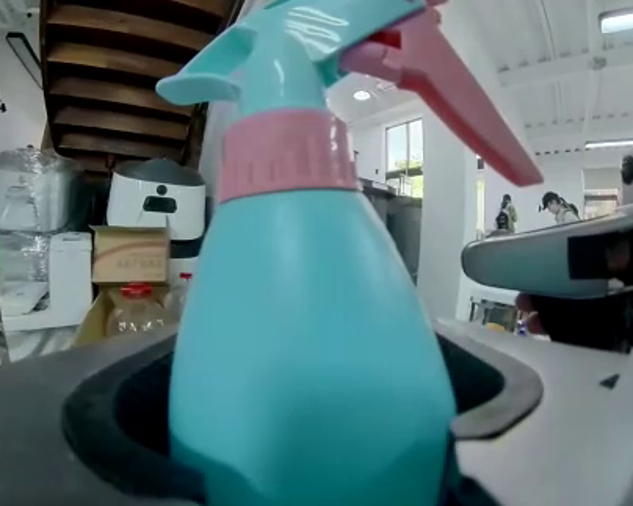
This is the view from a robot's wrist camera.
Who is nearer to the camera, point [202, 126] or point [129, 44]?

point [129, 44]

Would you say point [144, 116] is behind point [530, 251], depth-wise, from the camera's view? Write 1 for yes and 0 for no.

1

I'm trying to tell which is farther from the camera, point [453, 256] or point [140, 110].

point [140, 110]

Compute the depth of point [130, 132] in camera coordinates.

1.48 meters

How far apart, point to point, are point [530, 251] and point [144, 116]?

2.36 meters

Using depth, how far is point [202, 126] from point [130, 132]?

0.69 meters

